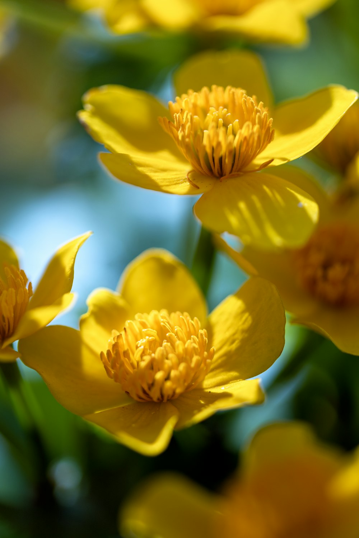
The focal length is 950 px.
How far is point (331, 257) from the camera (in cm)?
16.8
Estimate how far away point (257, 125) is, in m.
0.149
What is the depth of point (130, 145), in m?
0.159
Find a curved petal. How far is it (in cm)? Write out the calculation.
Pixel: (259, 211)
Edges: (198, 201), (316, 219)
Apparent span = √((316 - 198)² + (219 - 201)²) = 119 px
Real span ≈ 1.8 cm
Distance from the camera = focal length · real span / apparent span = 950 · 1.8 / 119 = 14.4 cm
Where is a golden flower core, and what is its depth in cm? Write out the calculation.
Pixel: (159, 356)
Edges: (105, 367), (212, 347)
Apparent span = √((212 - 105)² + (367 - 347)²) = 109 px
Real span ≈ 1.6 cm
Distance from the camera = focal length · real span / apparent span = 950 · 1.6 / 109 = 13.9 cm
